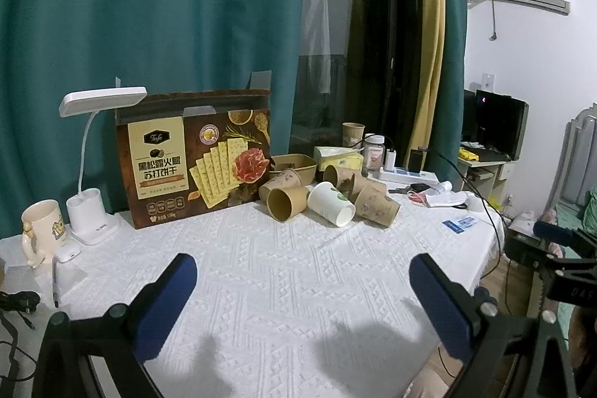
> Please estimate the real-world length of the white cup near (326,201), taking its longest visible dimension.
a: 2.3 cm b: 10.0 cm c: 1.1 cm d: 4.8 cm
b
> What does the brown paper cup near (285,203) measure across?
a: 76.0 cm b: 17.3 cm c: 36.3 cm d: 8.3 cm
d
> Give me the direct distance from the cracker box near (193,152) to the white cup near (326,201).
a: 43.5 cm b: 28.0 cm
b
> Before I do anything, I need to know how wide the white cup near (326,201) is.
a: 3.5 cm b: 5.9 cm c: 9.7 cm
b
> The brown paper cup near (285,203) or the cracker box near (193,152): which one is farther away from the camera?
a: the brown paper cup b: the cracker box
a
